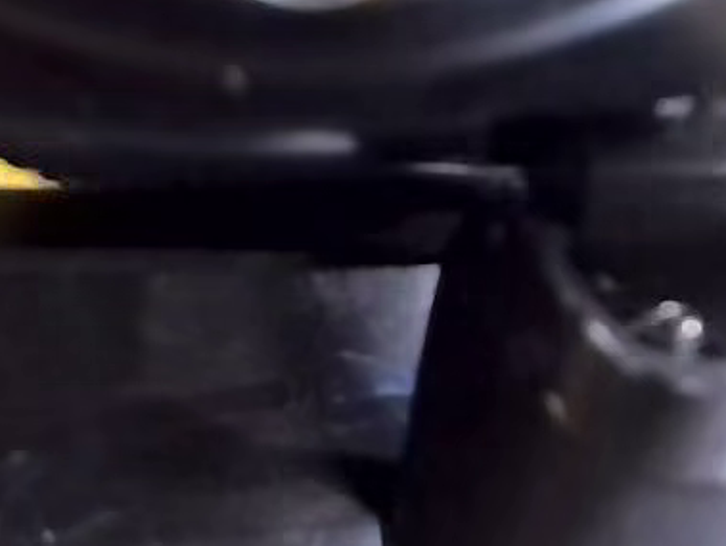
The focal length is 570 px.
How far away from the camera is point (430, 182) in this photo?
0.056 metres

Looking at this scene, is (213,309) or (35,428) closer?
(213,309)

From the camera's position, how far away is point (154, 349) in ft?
0.263

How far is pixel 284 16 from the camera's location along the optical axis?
0.042 metres

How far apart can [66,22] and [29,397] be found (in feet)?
0.225

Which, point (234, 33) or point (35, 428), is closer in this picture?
point (234, 33)

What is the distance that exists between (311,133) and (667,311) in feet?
0.104

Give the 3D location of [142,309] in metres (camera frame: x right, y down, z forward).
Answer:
(-0.028, 0.005, 0.070)

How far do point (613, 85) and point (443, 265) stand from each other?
0.78 inches

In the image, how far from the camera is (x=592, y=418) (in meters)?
0.043

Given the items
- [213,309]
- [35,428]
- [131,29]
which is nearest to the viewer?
[131,29]

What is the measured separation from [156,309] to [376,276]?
2.8 cm

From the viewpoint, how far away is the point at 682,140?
0.048 meters

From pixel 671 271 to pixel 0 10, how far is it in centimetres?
5.4

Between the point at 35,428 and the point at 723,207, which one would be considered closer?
the point at 723,207

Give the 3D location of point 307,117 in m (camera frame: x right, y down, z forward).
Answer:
(-0.004, -0.012, 0.047)

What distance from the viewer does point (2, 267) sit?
61 millimetres

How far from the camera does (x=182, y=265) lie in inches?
2.41

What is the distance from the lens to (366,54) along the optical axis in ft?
0.142

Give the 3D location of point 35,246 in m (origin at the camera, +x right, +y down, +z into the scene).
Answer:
(-0.035, -0.003, 0.058)

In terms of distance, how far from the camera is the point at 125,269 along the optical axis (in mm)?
62

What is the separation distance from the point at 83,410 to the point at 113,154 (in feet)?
0.204

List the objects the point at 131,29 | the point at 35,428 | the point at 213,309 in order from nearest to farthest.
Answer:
the point at 131,29
the point at 213,309
the point at 35,428
